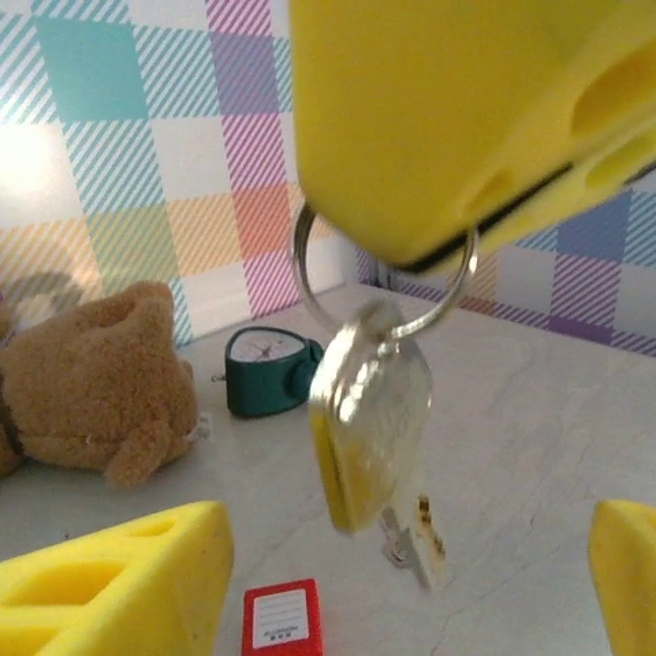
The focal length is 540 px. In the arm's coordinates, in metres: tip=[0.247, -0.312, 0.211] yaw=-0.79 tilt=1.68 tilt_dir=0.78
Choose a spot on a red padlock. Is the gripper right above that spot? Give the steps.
Red padlock: pixel (282, 618)
Spot straight below the gripper: below the picture
Offset right in the picture ≈ -0.066 m
Offset up in the picture ≈ 0.131 m
Picture right, in the arm's axes = (cos(yaw), sin(yaw)) = (cos(-0.79), sin(-0.79)) = (0.704, -0.710)
Picture up, in the arm's axes = (-sin(yaw), cos(yaw)) = (0.710, 0.704)
Move = offset right * picture right + offset up * picture up = -0.066 * (0.704, -0.710) + 0.131 * (0.710, 0.704) = (0.047, 0.139) m
New position = tip + move = (0.247, -0.312) + (0.047, 0.139) = (0.294, -0.173) m
Distance to move = sqrt(0.047^2 + 0.139^2) = 0.147 m
Lined up (within 0.02 m)? 0.147 >= 0.02, so no
